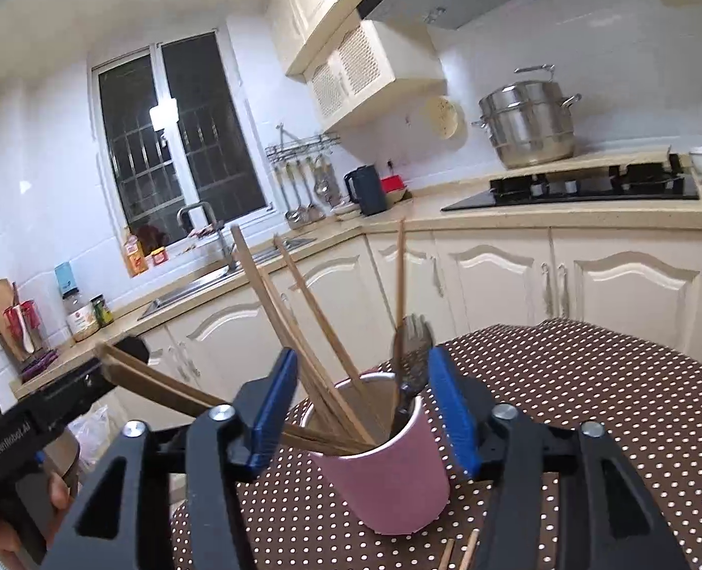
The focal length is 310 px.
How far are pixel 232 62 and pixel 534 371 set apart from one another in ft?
6.726

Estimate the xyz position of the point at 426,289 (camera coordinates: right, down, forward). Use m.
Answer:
(0.262, 0.015, 1.069)

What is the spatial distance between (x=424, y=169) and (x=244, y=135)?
105.5cm

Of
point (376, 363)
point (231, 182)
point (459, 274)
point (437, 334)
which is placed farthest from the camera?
point (231, 182)

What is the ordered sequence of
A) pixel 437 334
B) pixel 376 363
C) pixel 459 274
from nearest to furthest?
pixel 459 274, pixel 437 334, pixel 376 363

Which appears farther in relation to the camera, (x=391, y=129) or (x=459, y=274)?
(x=391, y=129)

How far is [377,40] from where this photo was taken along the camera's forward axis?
1.001 meters

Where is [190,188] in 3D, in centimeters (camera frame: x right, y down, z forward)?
(-88.7, -51.9, 149.7)

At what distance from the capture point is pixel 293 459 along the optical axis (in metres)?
0.297

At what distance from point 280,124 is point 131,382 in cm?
183.2

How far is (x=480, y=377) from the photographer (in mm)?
325

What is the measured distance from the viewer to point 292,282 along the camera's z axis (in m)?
1.157

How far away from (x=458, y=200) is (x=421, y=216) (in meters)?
0.184

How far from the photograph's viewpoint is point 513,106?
674 millimetres

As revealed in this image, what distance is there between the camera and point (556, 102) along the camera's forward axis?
608mm

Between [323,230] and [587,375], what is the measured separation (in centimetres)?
132.7

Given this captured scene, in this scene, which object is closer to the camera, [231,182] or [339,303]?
[339,303]

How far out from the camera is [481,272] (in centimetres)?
81.3

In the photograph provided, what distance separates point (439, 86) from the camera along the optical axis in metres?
1.229

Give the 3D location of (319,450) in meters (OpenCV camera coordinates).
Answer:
(-0.018, 0.090, 0.152)

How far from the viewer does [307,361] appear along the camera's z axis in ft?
0.688

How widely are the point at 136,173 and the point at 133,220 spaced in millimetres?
268

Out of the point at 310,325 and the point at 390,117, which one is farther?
the point at 390,117
